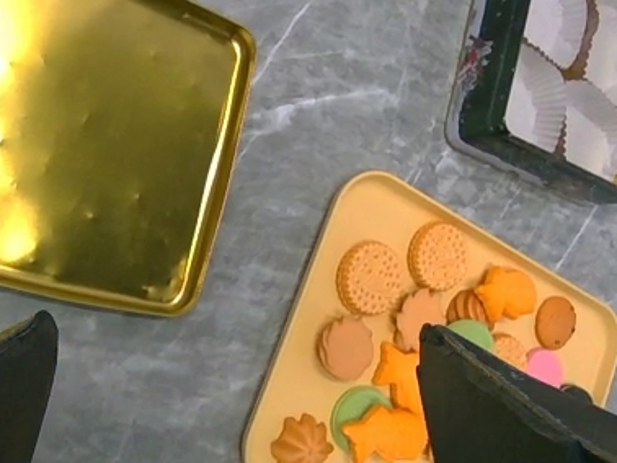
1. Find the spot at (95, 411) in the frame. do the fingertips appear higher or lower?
higher
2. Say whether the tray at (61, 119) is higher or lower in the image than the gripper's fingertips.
higher
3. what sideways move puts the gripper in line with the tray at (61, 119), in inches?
left: 4.0 inches
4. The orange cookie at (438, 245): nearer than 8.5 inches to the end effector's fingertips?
no
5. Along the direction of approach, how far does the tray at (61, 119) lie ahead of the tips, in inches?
~7.5 inches
